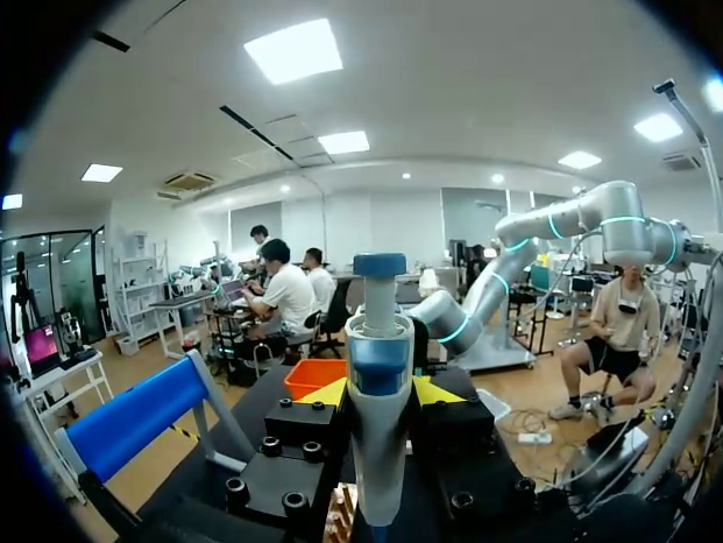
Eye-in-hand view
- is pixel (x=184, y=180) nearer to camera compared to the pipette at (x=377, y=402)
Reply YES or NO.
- NO.
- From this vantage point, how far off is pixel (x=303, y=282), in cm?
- 207.8 cm.
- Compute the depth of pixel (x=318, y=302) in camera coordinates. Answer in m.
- 2.479 m.
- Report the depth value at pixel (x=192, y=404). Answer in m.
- 0.265 m.
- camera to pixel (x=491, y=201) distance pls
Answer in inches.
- 198.6 in.
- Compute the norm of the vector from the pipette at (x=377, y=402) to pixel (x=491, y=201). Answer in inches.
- 238.2 in.
